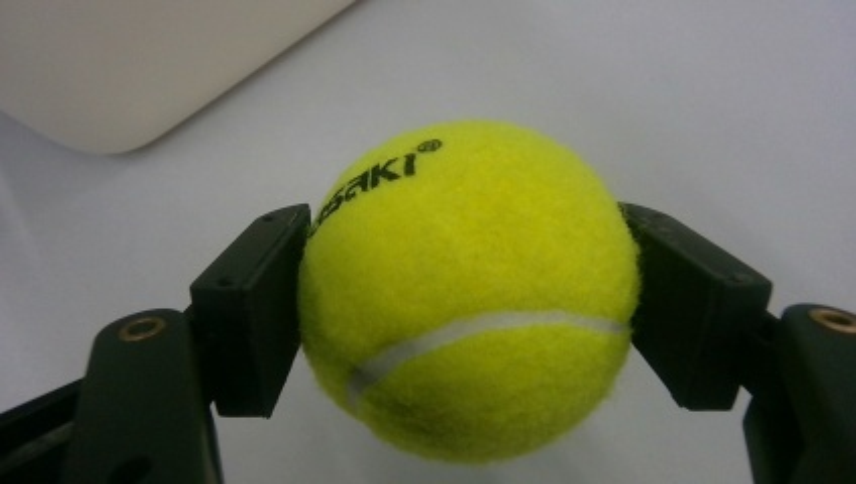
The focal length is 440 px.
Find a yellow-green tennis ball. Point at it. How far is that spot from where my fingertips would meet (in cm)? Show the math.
Where the fingertips would meet: pixel (462, 267), depth: about 11.2 cm
Yellow-green tennis ball: pixel (471, 277), depth: about 6.8 cm
Ahead = object depth - fingertip depth = 6.8 - 11.2 = -4.4 cm
Right of the fingertips: about -0.2 cm
Down from the fingertips: about -0.1 cm
Distance = sqrt(ahead^2 + right^2 + down^2) = sqrt((-4.4)^2 + (-0.2)^2 + (-0.1)^2) = 4.4 cm
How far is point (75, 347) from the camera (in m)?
0.174
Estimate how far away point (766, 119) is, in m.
0.194
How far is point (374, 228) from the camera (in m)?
0.074
